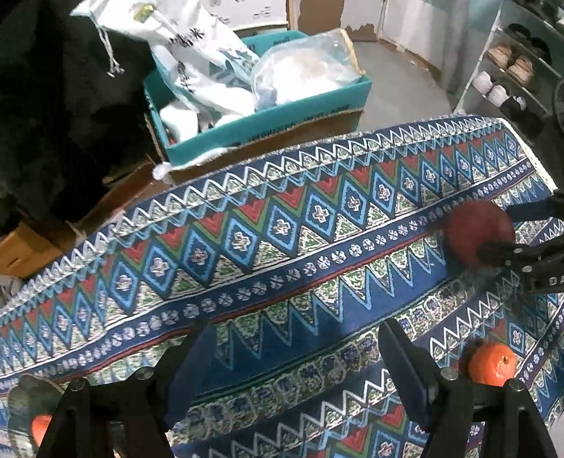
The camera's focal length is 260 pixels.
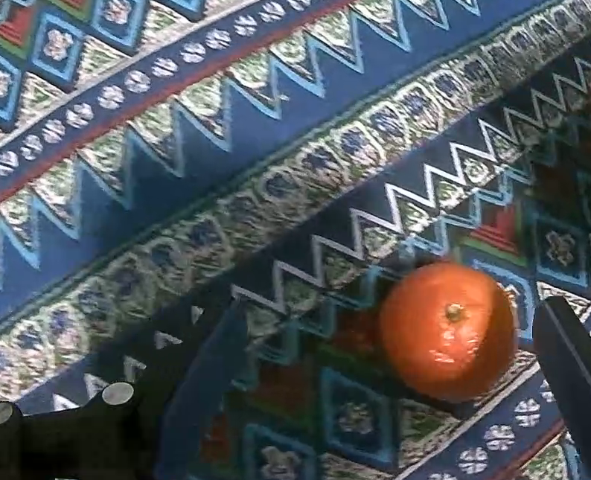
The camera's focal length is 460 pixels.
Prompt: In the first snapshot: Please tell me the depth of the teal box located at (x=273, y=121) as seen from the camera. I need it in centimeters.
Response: 34.2 cm

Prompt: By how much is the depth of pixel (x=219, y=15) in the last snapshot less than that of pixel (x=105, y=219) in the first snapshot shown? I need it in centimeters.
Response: 37.1 cm

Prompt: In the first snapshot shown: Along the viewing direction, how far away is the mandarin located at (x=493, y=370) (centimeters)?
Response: 12.6 cm

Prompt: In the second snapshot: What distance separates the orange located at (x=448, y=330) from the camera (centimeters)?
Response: 12.6 cm

